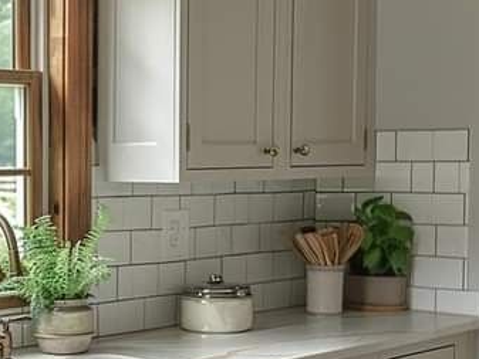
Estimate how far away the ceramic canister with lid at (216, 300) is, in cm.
383.2
